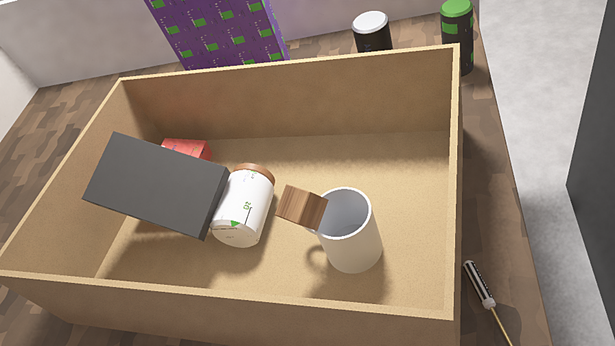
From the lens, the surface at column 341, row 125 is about 808 millimetres away.
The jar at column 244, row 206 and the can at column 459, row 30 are 460 millimetres apart.
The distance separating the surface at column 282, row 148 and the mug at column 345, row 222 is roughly 226 millimetres.
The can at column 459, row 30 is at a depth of 763 millimetres.
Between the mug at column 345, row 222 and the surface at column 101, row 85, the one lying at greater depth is the surface at column 101, row 85.
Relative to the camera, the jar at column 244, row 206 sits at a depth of 686 millimetres.
